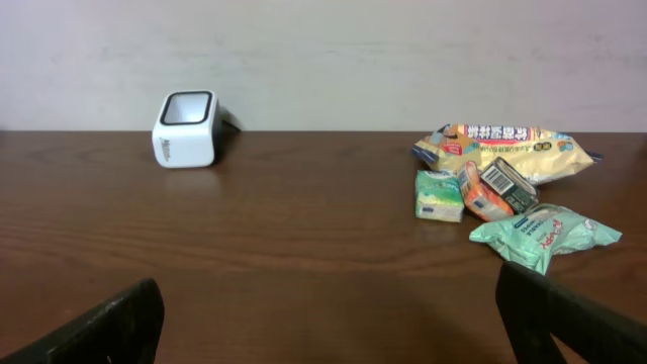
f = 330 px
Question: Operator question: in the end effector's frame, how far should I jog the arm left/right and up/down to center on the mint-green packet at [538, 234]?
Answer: right: 20.9 cm / down: 10.6 cm

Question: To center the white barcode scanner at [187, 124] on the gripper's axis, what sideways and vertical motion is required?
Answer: left: 19.7 cm / down: 5.3 cm

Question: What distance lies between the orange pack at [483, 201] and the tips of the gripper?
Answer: 32.9 cm

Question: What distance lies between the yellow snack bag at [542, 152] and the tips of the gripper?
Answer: 42.2 cm

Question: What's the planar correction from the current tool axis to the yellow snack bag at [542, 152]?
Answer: right: 27.4 cm / down: 6.5 cm

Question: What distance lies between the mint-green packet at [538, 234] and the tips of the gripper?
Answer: 30.4 cm

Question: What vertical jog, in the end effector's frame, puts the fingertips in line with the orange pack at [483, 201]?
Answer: down: 10.3 cm

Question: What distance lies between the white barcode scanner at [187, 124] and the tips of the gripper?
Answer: 44.5 cm

